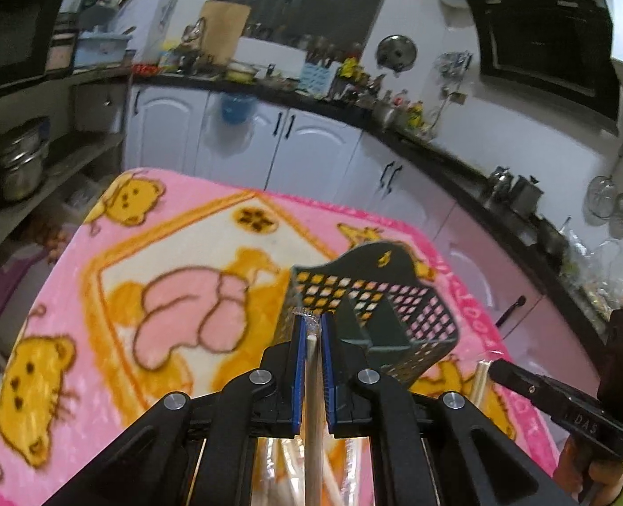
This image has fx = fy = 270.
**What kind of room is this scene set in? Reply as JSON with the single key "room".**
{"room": "kitchen"}

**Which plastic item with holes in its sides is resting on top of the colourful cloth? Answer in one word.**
Basket

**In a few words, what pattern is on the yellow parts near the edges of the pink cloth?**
Cartoon animals

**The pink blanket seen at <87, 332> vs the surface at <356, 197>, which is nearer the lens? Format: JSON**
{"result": "pink blanket seen at <87, 332>"}

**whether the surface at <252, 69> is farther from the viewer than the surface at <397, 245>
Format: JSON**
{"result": true}

